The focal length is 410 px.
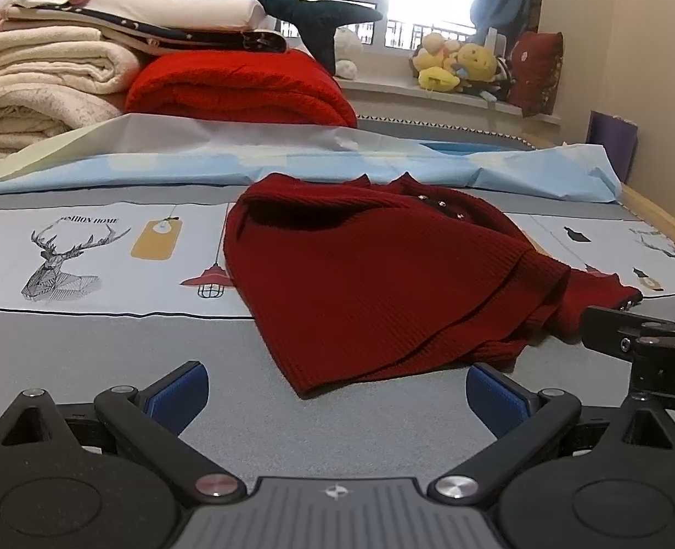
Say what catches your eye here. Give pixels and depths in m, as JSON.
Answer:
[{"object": "lumpy red sweater", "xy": [378, 285], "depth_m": 0.485}]

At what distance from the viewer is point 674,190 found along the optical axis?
1.104 meters

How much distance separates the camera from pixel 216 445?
0.306m

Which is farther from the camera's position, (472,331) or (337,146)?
(337,146)

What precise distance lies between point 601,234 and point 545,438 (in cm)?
91.0

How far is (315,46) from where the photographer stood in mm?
1051

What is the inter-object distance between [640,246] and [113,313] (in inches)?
40.13

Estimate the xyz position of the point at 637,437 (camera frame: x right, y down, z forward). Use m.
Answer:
(0.072, 0.040, 0.073)

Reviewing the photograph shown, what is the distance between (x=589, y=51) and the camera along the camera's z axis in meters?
1.331

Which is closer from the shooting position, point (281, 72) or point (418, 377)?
point (418, 377)

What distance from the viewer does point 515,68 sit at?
152.1cm

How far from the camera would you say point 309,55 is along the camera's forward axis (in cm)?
107.3

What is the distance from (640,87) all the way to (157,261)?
178.9 centimetres

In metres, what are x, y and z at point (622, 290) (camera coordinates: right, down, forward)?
(0.459, 0.029, 0.545)

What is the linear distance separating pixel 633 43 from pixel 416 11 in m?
1.310

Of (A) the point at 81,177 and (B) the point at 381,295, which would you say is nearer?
(B) the point at 381,295

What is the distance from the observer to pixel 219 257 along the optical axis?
552mm

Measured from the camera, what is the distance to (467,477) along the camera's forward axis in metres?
0.062
